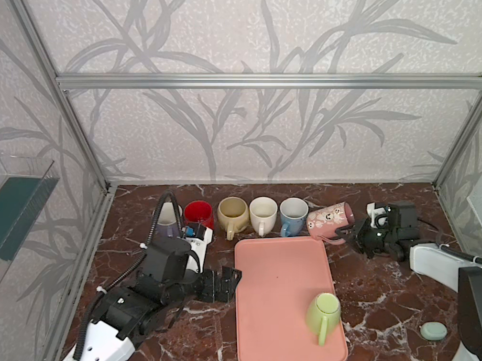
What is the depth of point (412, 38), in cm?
90.6
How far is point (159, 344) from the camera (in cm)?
88.1
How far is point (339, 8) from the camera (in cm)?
85.4
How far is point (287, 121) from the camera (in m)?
1.100
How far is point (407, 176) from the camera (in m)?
1.284
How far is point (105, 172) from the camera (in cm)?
123.0
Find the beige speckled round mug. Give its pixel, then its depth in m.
(231, 212), 1.106 m
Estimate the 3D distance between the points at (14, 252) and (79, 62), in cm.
55.9
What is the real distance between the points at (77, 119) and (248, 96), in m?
0.515
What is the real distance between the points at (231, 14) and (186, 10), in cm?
11.0
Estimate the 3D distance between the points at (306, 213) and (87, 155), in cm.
72.4
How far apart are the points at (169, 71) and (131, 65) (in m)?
0.101
